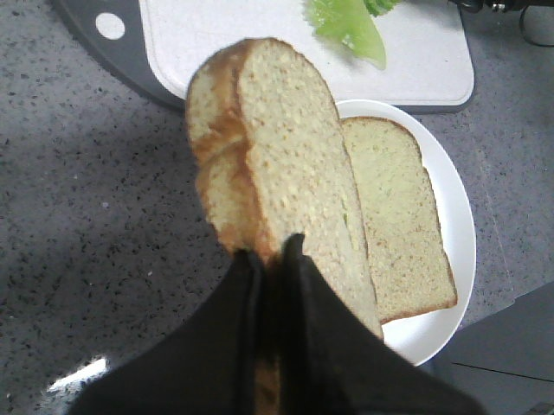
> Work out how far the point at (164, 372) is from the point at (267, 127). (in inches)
roughly 3.2 inches
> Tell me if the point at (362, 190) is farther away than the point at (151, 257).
yep
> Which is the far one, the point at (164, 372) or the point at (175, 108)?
the point at (175, 108)
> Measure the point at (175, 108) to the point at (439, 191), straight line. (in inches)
roughly 8.6 inches
